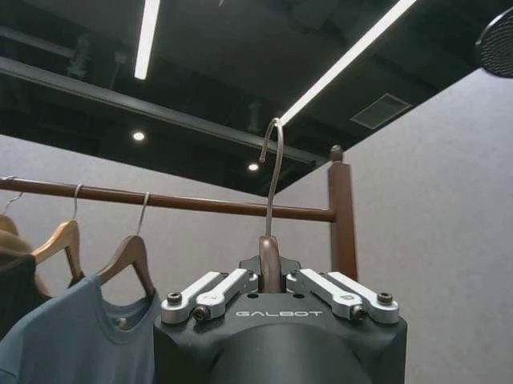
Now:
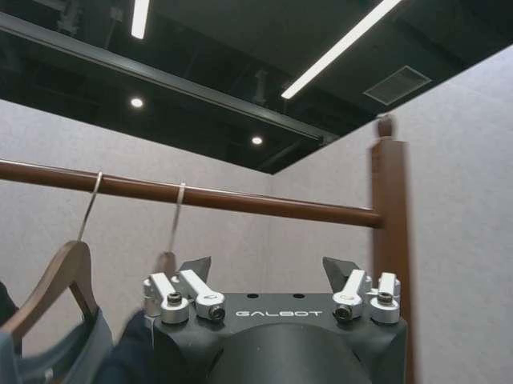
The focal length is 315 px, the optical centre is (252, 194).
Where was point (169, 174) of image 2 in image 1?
hidden
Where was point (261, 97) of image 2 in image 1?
[255, 126]
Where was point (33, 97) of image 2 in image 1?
[42, 135]
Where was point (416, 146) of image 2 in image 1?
[389, 166]
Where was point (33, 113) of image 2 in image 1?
[53, 150]
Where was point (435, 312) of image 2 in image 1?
[412, 307]
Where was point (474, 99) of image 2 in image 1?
[431, 126]
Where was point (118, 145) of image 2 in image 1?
[127, 176]
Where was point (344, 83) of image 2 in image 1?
[332, 111]
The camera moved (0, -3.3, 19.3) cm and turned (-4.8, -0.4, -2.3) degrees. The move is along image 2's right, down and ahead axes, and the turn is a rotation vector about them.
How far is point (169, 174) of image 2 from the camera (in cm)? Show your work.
Same point in image 1: hidden, so can't triangulate
Estimated depth ≈ 216.1 cm
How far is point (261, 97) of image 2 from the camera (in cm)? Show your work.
Same point in image 1: (255, 126)
Lens distortion: small
With the camera's turn undone = (255, 126) rotated by (4.8, 0.4, 2.3) degrees = (261, 98)
Disparity in y = 98 − 97 = 1 px, too small to triangulate
Estimated depth ≈ 387.6 cm
